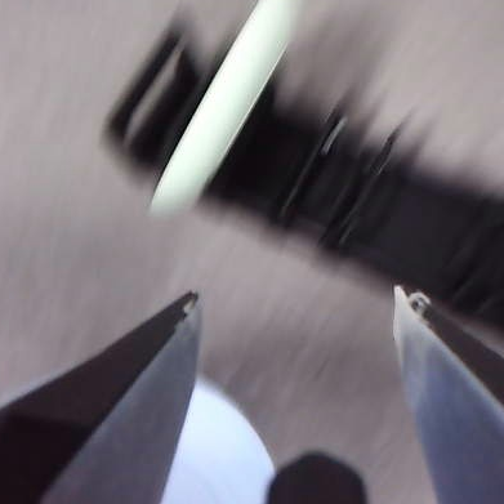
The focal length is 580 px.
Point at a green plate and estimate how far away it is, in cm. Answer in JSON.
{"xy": [227, 85], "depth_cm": 36.0}
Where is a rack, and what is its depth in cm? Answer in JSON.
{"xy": [440, 222], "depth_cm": 50.4}
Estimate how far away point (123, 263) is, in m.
0.514
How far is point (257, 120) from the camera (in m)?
0.537
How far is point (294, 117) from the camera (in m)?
0.544
